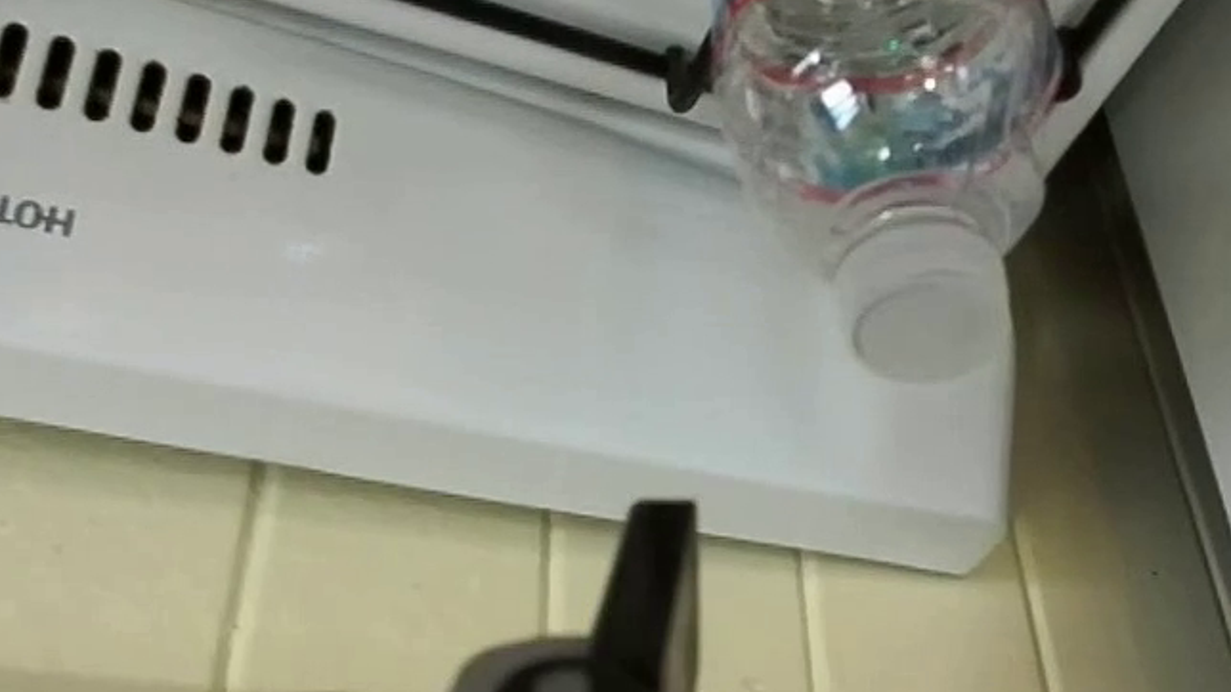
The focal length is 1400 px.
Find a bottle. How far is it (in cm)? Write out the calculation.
Pixel: (884, 39)
Edges: (714, 54), (1051, 26)
Size in the image = √((1051 − 714)² + (54 − 26)²) = 338 px
True size ≈ 6.0 cm
Distance = focal length × true size ÷ size in the image = 1400 × 6.0 ÷ 338 = 24.9 cm
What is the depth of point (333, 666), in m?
0.37
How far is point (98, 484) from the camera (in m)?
0.38
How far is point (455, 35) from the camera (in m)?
0.40
